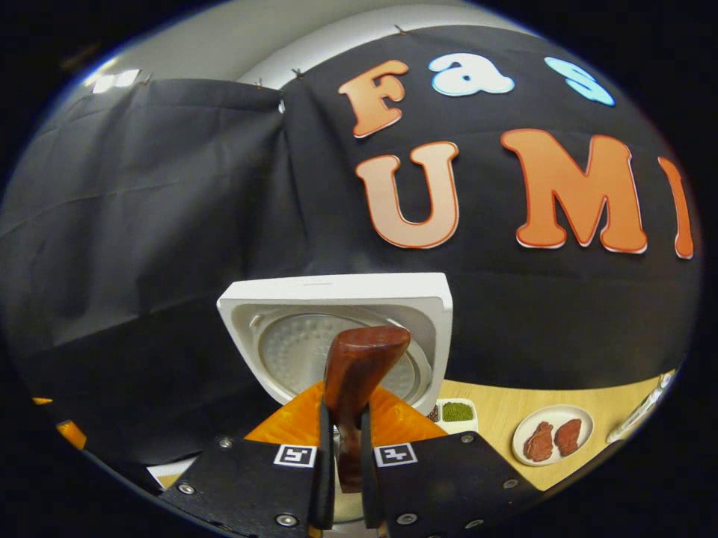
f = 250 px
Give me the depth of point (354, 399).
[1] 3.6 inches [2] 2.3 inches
1
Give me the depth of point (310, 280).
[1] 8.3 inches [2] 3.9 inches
1
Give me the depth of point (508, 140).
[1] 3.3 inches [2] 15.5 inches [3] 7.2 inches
2
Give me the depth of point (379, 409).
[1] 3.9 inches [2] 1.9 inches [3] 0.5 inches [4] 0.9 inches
1
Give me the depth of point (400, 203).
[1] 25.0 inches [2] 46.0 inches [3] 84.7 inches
1
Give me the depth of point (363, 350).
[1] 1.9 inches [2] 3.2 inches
2
